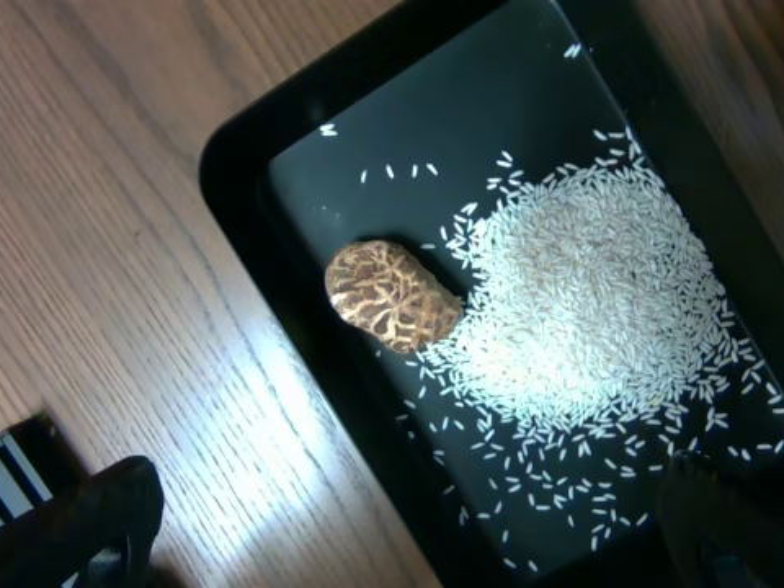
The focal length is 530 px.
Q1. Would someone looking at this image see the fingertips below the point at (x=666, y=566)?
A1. No.

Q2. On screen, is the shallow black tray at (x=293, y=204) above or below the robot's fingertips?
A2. The shallow black tray at (x=293, y=204) appears above the robot's fingertips in the photo.

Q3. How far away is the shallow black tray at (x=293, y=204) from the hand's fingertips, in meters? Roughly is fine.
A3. Around 0.19 m to the shallow black tray at (x=293, y=204).

